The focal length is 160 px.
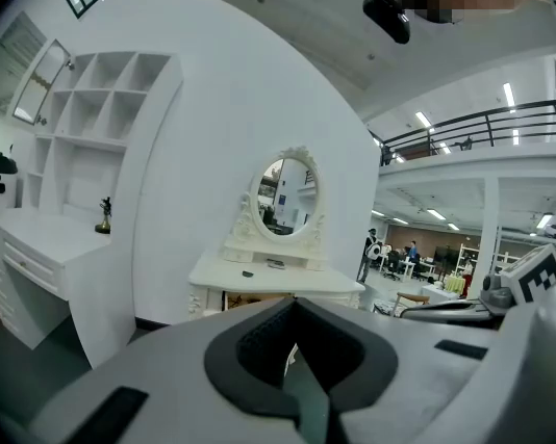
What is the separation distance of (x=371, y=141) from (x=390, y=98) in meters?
3.674

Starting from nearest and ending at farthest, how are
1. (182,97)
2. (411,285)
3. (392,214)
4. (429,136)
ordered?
1. (182,97)
2. (429,136)
3. (411,285)
4. (392,214)

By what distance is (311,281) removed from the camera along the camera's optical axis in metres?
0.858

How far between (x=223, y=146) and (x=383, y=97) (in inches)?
193.38

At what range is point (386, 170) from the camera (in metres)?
3.536

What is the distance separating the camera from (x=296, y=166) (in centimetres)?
114.0

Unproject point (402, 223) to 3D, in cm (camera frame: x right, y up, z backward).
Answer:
(505.2, -4.5, -528.6)

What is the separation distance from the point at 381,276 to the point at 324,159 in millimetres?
5626

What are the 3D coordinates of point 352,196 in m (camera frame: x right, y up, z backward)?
(0.669, 0.238, -1.314)

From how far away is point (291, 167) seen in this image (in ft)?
3.705

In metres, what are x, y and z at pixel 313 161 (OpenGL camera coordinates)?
(0.262, 0.454, -1.111)

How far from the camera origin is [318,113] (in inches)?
45.10

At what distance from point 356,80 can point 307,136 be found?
4.765 metres

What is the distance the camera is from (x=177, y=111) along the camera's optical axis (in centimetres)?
87.0

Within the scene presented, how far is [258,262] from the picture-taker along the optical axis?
3.276ft

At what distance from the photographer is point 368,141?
1.331 m

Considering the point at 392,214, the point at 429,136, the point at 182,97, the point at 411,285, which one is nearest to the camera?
the point at 182,97

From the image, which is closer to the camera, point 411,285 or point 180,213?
point 180,213

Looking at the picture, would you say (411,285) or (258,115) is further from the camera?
(411,285)

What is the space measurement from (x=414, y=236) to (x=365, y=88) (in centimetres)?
597.1

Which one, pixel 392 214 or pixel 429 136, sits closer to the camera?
pixel 429 136

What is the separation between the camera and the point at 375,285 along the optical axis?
12.779 ft

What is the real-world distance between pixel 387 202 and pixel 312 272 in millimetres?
5130
